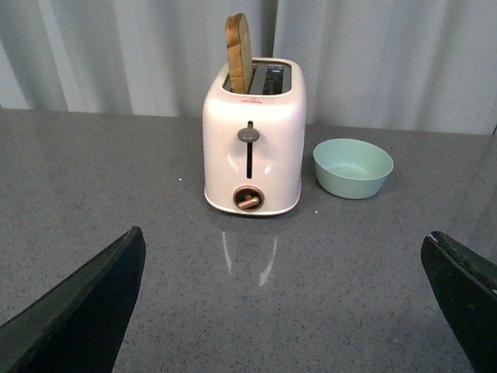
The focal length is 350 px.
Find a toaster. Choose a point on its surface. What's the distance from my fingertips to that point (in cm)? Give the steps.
Where the fingertips would meet: pixel (279, 241), depth ≈ 10.2 cm
Toaster: pixel (254, 128), depth ≈ 39.1 cm
Ahead = object depth - fingertip depth = 39.1 - 10.2 = 28.9 cm
Right of the fingertips ≈ -0.3 cm
Down from the fingertips ≈ -6.6 cm
Total distance = √(ahead² + right² + down²) = √(28.9² + (-0.3)² + (-6.6)²) = 29.6 cm
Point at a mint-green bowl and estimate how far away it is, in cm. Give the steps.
Pixel: (353, 168)
Opposite edges: (315, 169), (392, 169)
Apparent size = 392 - 315 = 77 px
Physical size ≈ 11.5 cm
Distance from the camera = focal length × physical size / apparent size = 350 × 11.5 / 77 = 52.3 cm
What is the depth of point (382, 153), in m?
0.55
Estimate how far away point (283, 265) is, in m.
0.41
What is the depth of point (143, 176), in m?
0.56
